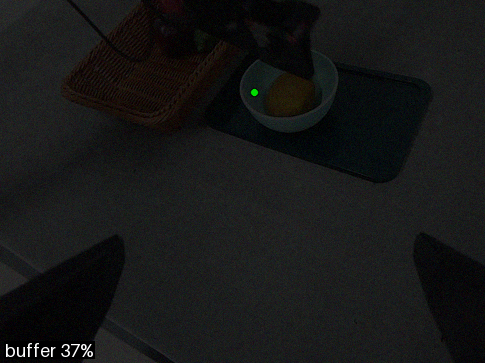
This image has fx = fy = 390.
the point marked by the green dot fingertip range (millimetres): 383
